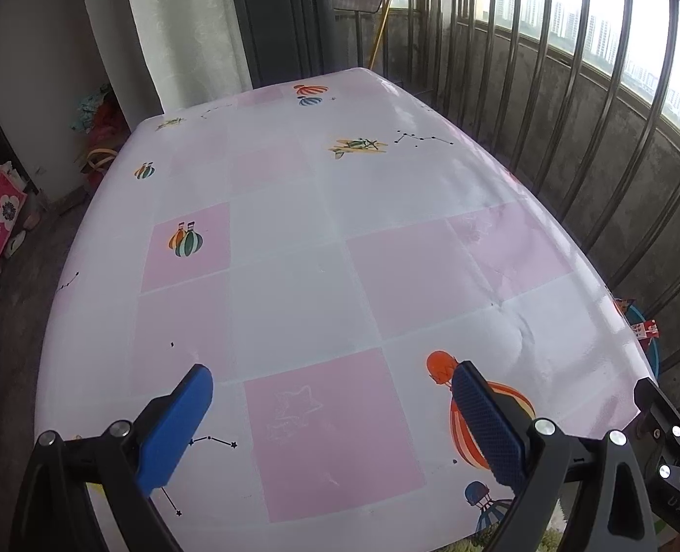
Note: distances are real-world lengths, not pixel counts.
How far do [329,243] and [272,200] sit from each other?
87 millimetres

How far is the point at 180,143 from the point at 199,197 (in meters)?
0.196

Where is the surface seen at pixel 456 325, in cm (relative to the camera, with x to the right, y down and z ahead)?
(8.4, 3.5, 20.1)

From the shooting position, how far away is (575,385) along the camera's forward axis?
160 millimetres

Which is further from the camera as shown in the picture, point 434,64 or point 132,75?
point 434,64

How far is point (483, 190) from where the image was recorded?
0.288 meters

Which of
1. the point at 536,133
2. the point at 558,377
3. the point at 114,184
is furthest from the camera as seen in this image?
the point at 536,133

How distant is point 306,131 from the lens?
15.27 inches

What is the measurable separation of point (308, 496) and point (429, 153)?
0.359m

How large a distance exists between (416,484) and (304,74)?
1171 millimetres

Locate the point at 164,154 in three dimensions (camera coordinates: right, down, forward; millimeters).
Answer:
(-282, -200, 398)

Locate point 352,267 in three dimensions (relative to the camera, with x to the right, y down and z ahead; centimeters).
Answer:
(1.0, -0.7, 23.7)

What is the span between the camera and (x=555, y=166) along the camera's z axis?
0.784 meters

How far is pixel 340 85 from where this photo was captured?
20.17 inches

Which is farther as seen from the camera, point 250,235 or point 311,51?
point 311,51

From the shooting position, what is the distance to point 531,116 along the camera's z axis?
80.4cm

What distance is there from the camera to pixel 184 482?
5.55 inches

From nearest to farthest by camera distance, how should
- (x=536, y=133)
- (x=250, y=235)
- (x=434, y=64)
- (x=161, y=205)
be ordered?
1. (x=250, y=235)
2. (x=161, y=205)
3. (x=536, y=133)
4. (x=434, y=64)

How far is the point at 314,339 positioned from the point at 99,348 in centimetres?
20.0

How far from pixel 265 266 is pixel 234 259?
1.24 inches

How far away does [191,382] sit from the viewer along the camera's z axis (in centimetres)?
9.2

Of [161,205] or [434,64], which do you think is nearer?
[161,205]

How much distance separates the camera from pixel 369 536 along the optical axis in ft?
0.399
